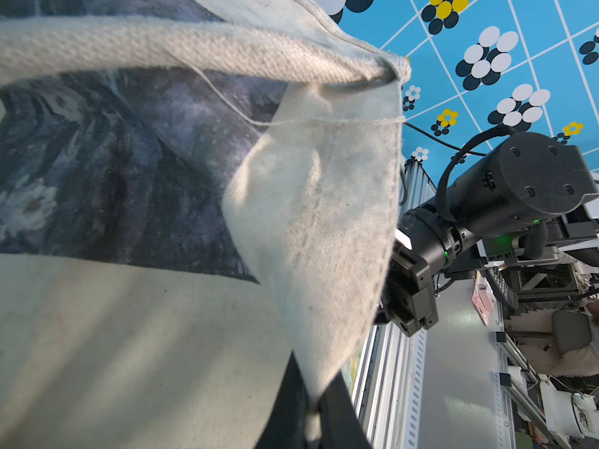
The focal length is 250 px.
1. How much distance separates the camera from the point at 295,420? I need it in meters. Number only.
0.062
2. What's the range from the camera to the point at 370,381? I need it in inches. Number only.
15.8
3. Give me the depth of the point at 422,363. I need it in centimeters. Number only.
49.6
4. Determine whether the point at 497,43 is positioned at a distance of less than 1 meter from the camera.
yes
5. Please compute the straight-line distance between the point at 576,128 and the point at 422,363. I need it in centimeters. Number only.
58.2
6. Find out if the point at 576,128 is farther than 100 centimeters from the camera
no
